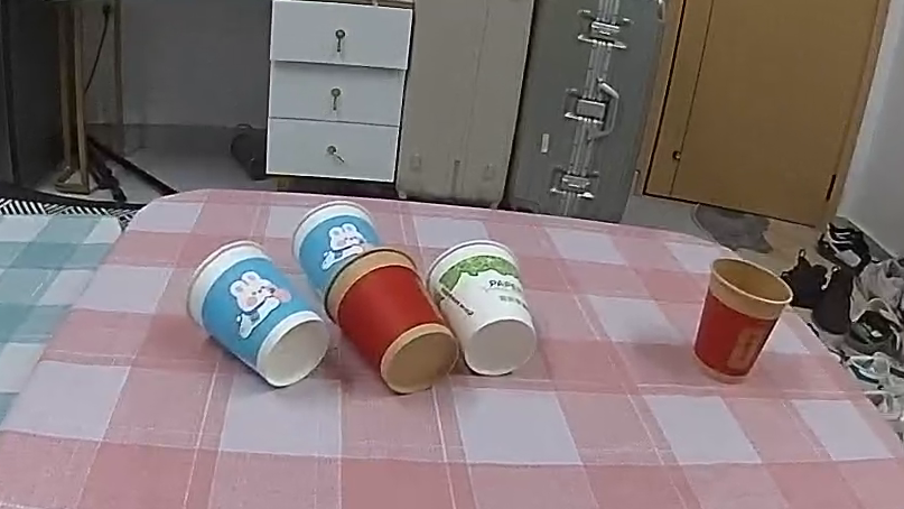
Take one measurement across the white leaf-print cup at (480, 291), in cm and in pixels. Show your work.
Real size ~ 10.4 cm
Edges: (458, 244), (516, 369)
Size in pixels = sqrt((516 - 458)**2 + (369 - 244)**2) = 138 px
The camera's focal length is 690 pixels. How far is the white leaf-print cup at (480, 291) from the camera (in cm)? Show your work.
Distance from the camera = focal length * real size / size in pixels = 690 * 10.4 / 138 = 52.0 cm
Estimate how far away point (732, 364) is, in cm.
50.6
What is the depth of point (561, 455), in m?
0.430
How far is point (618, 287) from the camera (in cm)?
64.2
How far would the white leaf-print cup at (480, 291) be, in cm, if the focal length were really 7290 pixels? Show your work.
Distance from the camera = focal length * real size / size in pixels = 7290 * 10.4 / 138 = 549.4 cm
